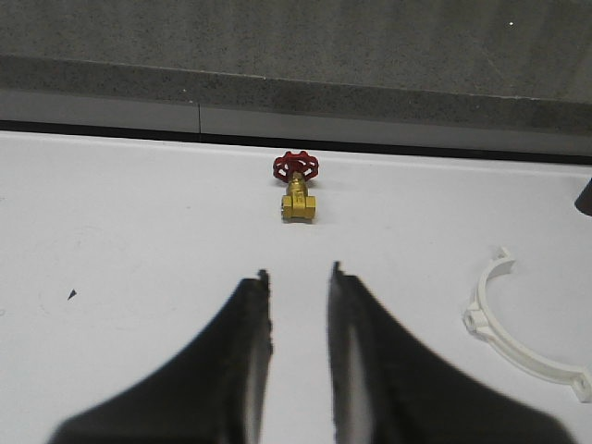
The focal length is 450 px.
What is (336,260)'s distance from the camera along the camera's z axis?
1.471 feet

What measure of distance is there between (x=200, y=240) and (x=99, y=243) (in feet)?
0.303

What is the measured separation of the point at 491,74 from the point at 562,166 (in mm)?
160

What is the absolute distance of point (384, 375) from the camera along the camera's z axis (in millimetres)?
74

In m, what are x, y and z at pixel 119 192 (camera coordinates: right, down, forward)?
(-0.189, -0.009, 0.486)

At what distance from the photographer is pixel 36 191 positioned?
0.474 m

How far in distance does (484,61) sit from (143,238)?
482mm

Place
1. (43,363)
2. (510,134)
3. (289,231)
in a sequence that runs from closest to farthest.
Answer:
(43,363)
(289,231)
(510,134)

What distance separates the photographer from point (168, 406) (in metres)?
0.062

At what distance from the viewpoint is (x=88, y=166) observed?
1.678 ft

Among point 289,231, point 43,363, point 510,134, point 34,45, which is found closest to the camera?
point 43,363

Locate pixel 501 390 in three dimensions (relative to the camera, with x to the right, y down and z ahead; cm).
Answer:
(16.2, 15.0, 36.2)

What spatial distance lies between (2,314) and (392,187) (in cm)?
40.8

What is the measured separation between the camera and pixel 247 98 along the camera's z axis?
53.0 cm

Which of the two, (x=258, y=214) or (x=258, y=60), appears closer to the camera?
(x=258, y=214)

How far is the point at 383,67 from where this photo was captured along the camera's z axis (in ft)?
1.921

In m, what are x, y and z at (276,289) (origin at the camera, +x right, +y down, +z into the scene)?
(-0.019, 0.080, 0.414)

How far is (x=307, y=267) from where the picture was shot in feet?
1.435

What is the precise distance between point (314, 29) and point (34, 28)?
1.085 ft

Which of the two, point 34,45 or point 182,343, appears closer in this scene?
point 182,343

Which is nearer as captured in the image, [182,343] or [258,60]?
[182,343]

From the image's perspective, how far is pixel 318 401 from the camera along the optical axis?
34.0 centimetres

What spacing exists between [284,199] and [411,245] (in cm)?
14.1
